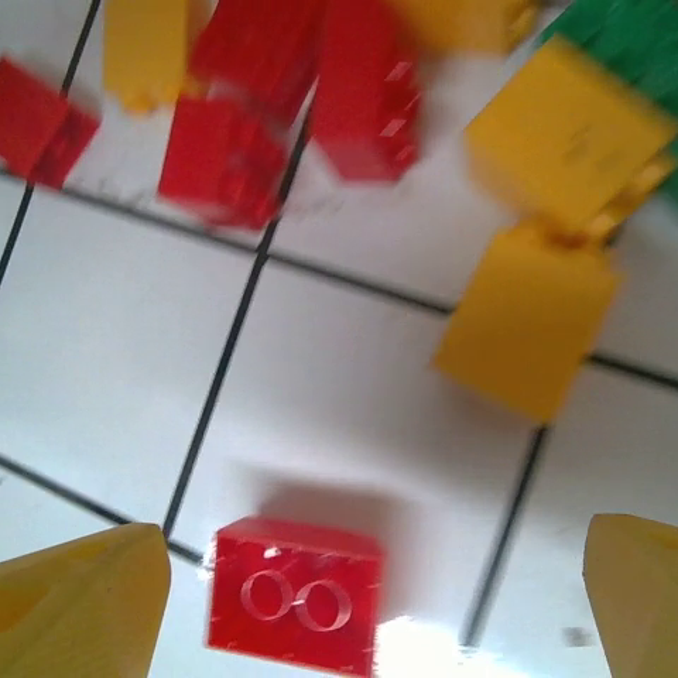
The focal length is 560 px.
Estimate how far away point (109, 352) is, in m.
0.193
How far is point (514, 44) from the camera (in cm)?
16.5
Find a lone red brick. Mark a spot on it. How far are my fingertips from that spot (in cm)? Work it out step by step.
Where the fingertips would meet: pixel (373, 550), depth ≈ 9.3 cm
Lone red brick: pixel (298, 593), depth ≈ 14.8 cm
Forward = object depth − fingertip depth = 14.8 − 9.3 = 5.5 cm
Right of the fingertips ≈ -1.9 cm
Down from the fingertips ≈ 3.2 cm
Distance = √(forward² + right² + down²) = √(5.5² + (-1.9)² + 3.2²) = 6.6 cm
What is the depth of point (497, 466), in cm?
15.9
